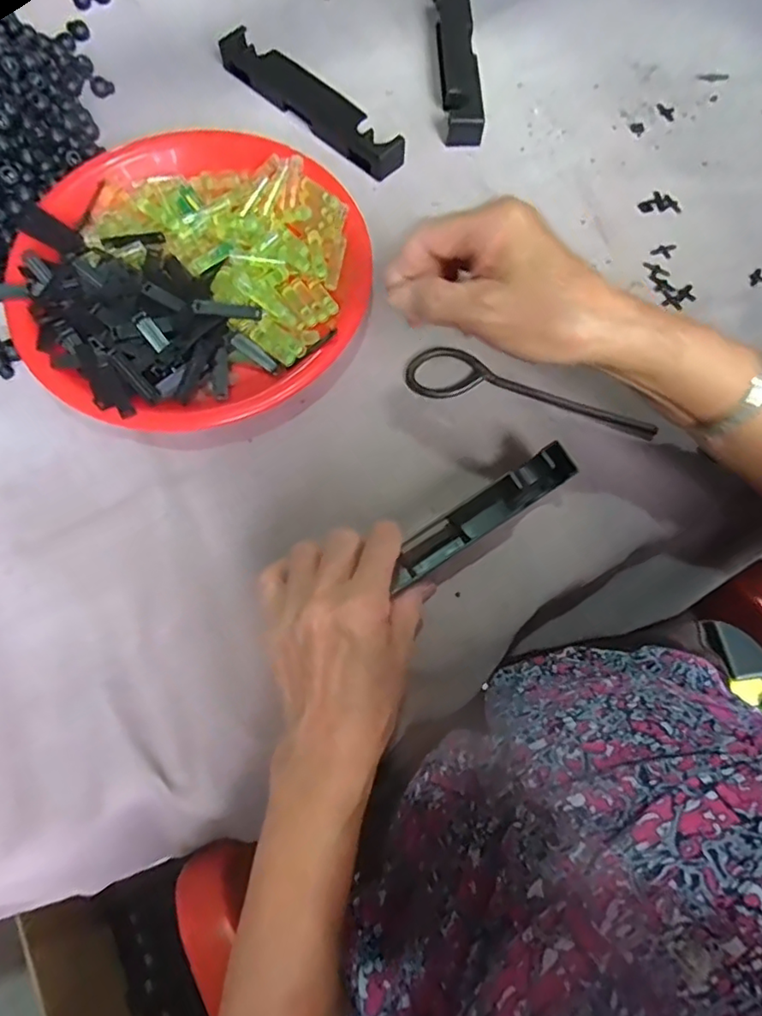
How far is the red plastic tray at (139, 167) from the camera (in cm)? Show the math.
Edges: (4, 305), (369, 305)
Actual span ≈ 27.0 cm
Span in pixels = 369 - 4 = 365 px
Focal length ≈ 560 px
Distance from the camera = focal length * actual span / span in pixels = 560 * 27.0 / 365 = 41.4 cm
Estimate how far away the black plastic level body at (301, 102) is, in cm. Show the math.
Edges: (223, 37), (400, 167)
Actual span ≈ 18.9 cm
Span in pixels = sqrt((400 - 223)^2 + (167 - 37)^2) = 220 px
Distance from the camera = focal length * actual span / span in pixels = 560 * 18.9 / 220 = 48.1 cm
